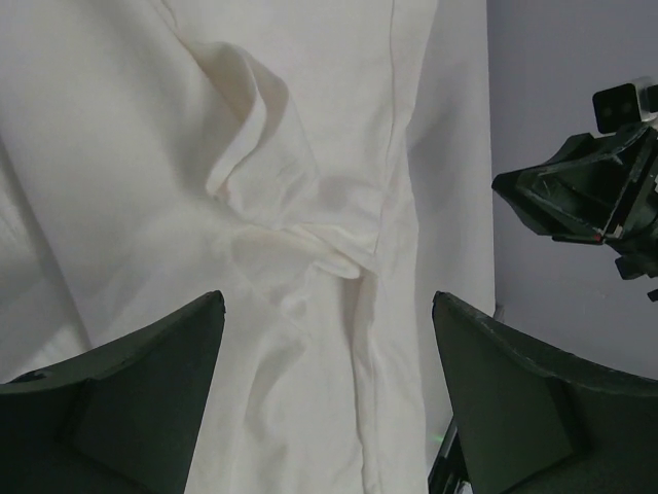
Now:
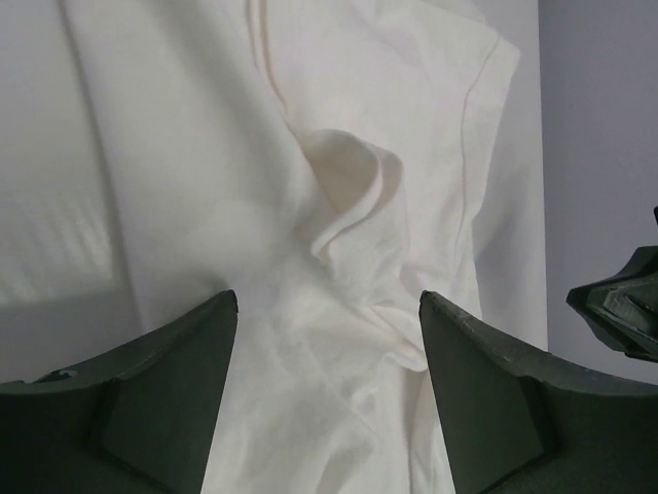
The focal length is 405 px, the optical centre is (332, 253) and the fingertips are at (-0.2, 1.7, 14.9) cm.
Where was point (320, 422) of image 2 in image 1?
[250, 328]
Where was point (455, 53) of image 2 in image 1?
out of view
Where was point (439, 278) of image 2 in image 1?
[370, 191]
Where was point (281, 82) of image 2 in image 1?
out of view
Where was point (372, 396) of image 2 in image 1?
[303, 302]
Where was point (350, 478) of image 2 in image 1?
[283, 373]
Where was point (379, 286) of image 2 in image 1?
[291, 212]
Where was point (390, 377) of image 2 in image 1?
[322, 284]
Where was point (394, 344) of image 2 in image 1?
[323, 254]
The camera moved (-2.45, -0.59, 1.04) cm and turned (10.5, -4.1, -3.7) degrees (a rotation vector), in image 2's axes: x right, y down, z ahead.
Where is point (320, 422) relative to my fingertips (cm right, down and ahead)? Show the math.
Same point in image 1: (250, 328)
Lens distortion: small
With the camera's turn undone = (250, 328) rotated by (-10.5, 4.1, 3.7) degrees = (269, 402)
Disparity in x = 269 - 320 = -51 px
Pixels from centre = 269 - 332 = -63 px
Depth = (focal length * move right - pixels from centre * move ahead) / disparity = (405 * (-2.45) - (-63) * 1.04) / (-51) = (-992.25 - (-65.52)) / (-51) = -926.73 / (-51) = 18.2 cm
Right of the camera = (x - centre x) * depth / focal length = (320 - 332) * 18.2 / 405 = -0.5 cm
Down from the camera = (y - centre y) * depth / focal length = (422 - 253) * 18.2 / 405 = 7.6 cm
Offset = (right, down, depth) - fingertips = (-0.5, 7.6, 18.2) - (-0.2, 1.7, 14.9) = (-0.3, 5.9, 3.3) cm
Would the fingertips close on that exact spot? no
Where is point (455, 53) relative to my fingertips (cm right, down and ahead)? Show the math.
Same point in image 1: out of view, so can't triangulate
Depth by eye ~ 29.1 cm
Right of the camera ~ 9.0 cm
Down from the camera ~ -14.6 cm
Offset = (right, down, depth) - fingertips = (9.0, -14.6, 29.1) - (-0.2, 1.7, 14.9) = (9.2, -16.3, 14.2) cm
Would the fingertips close on that exact spot? no
